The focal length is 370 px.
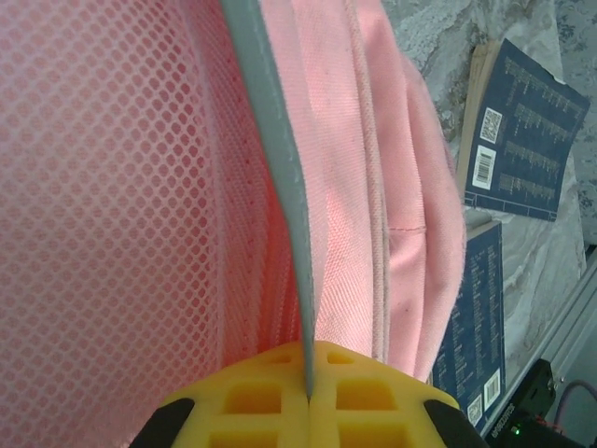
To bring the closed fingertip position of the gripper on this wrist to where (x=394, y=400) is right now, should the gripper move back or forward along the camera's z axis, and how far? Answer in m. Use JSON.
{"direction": "back", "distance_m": 0.028}

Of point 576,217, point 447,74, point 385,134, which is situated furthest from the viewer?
point 576,217

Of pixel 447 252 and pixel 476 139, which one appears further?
pixel 476 139

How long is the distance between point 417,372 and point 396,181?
85 millimetres

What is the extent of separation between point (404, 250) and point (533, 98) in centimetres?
27.2

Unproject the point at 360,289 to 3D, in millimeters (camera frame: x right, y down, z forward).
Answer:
(17, 19, 108)

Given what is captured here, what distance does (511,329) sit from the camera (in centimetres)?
38.5

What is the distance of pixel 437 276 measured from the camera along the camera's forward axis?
15.3 centimetres

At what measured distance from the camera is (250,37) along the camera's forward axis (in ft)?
0.213

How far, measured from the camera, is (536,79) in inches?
12.64

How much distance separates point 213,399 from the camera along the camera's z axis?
0.211 ft

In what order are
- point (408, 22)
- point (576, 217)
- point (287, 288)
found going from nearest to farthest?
point (287, 288)
point (408, 22)
point (576, 217)

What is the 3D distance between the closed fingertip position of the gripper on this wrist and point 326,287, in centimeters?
2.0

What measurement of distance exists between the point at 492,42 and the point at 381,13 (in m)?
0.200

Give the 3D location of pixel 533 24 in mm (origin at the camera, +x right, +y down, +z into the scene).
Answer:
(220, -191, 347)

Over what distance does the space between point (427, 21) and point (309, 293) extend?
26.6cm

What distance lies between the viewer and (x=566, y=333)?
0.472 meters

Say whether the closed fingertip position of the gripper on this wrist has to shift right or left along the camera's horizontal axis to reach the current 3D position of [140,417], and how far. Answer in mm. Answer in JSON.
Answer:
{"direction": "left", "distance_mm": 46}

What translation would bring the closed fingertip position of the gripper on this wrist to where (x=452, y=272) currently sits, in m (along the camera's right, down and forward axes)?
(0.061, -0.015, 0.059)

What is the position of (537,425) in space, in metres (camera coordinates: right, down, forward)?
(0.245, 0.209, 0.377)

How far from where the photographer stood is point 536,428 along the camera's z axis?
373mm

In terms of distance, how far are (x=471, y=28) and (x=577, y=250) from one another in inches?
13.37

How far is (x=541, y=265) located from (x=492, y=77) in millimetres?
238

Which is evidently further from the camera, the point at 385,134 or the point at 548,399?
the point at 548,399

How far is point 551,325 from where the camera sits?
0.444m

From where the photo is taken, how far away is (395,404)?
6.4cm

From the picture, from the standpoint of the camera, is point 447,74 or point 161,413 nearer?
point 161,413
